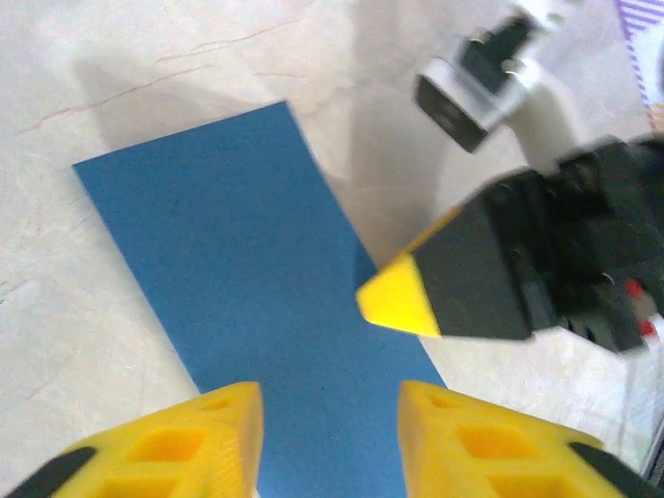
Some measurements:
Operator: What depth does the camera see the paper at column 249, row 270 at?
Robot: 6.4 inches.
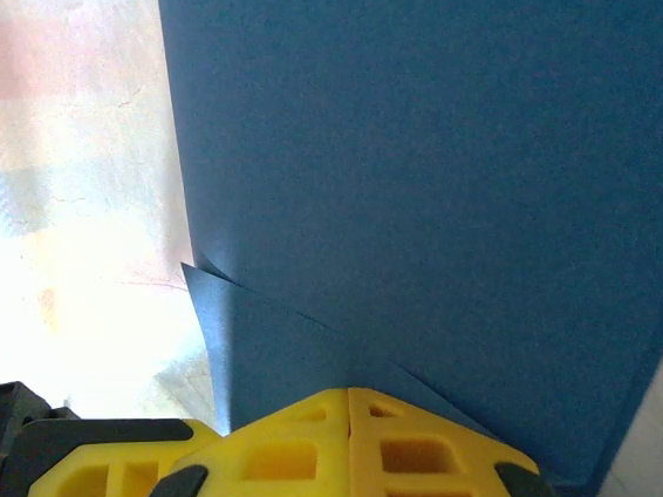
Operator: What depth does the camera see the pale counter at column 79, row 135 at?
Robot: 6.1 inches.
